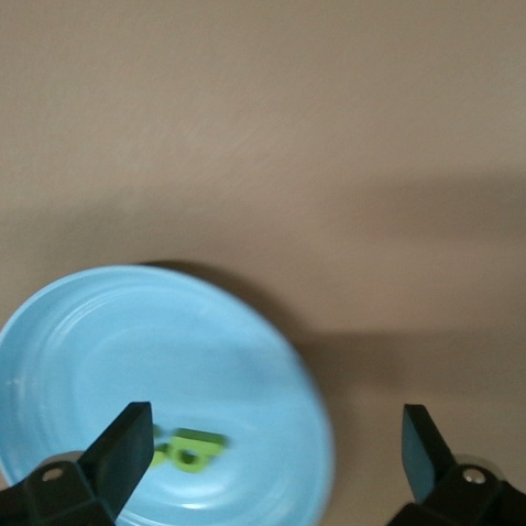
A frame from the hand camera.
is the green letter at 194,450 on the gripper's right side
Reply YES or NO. NO.
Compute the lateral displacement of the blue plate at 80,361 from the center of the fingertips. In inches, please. 4.8 in left.
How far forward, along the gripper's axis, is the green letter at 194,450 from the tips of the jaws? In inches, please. 3.1 in.
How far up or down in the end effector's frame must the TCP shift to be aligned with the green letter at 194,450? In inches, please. 2.1 in down.
